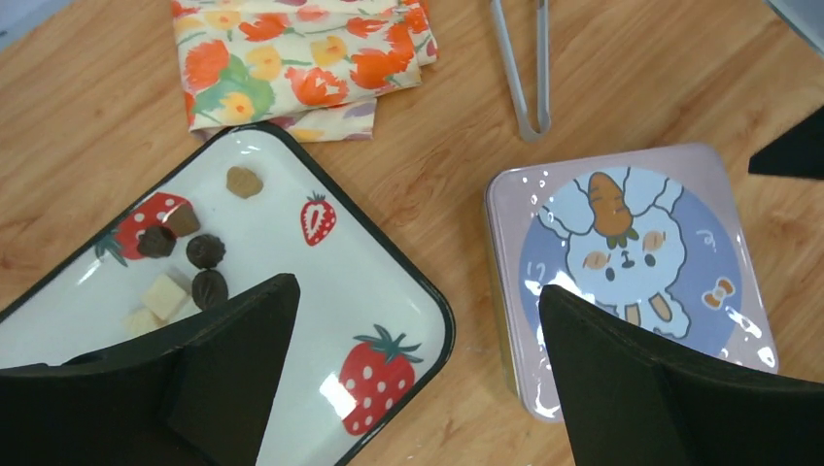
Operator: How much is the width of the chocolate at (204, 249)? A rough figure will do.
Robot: 0.03 m
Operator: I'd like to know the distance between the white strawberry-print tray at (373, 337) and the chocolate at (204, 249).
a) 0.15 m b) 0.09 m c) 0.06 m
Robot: a
